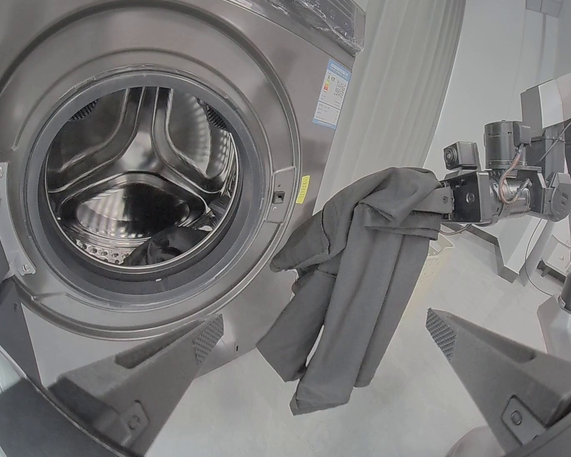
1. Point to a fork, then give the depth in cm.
No fork in view, so I can't say.
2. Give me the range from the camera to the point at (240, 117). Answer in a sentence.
The distance between the lens and the point at (240, 117) is 25.6 centimeters.
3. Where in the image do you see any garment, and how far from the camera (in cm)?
(362, 271), 21.7 centimeters
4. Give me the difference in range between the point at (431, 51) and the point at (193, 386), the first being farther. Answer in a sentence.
Behind the point at (193, 386), at a greater camera distance, sits the point at (431, 51), by 65.1 centimeters.
